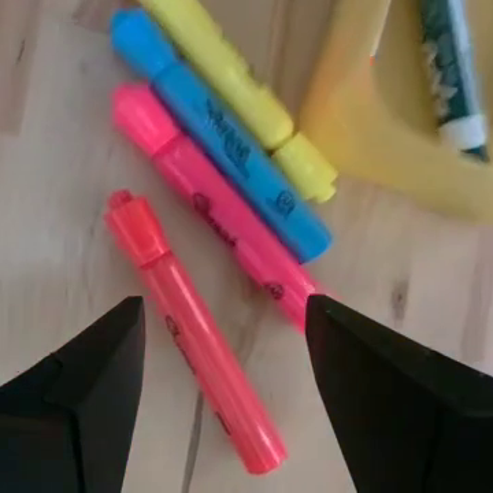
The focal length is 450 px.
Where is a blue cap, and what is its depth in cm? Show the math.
Location: (141, 43)
Edges: (123, 58), (158, 27)
Span in pixels = sqrt((158 - 123)**2 + (58 - 27)**2) = 47 px
True span ~ 1.7 cm
Depth = focal length * true span / span in pixels = 450 * 1.7 / 47 = 16.3 cm
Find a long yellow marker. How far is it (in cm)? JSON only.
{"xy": [204, 54], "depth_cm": 17.0}
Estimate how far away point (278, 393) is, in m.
0.190
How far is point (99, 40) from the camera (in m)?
0.180
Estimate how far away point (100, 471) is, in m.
0.070
